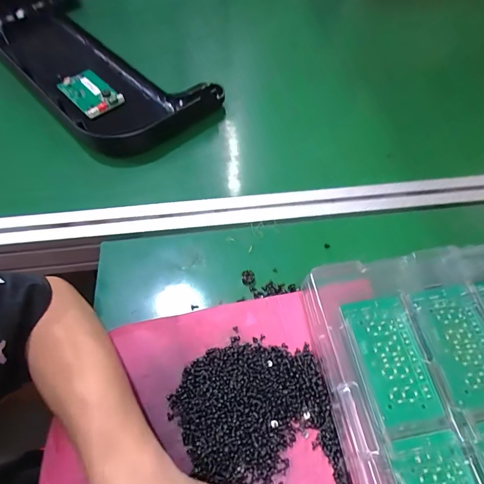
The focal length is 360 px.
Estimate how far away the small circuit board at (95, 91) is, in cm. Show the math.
Opposite edges: (67, 76), (105, 113)
Physical size ≈ 8.7 cm
Apparent size = √((105 - 67)² + (113 - 76)²) = 53 px
Depth = focal length × physical size / apparent size = 360 × 8.7 / 53 = 59.1 cm
